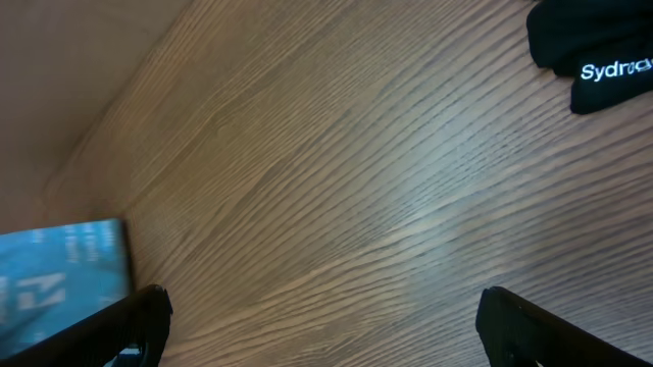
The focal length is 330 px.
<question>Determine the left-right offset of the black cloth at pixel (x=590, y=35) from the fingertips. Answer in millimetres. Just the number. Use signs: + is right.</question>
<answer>166</answer>
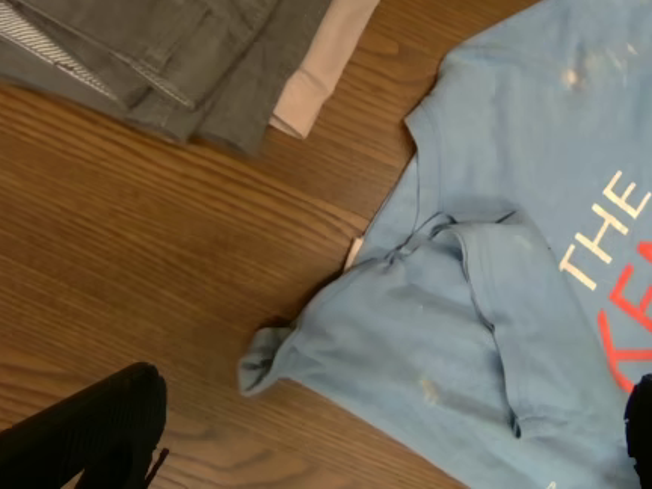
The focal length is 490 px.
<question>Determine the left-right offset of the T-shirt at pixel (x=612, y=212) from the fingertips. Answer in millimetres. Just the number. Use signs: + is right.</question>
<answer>154</answer>
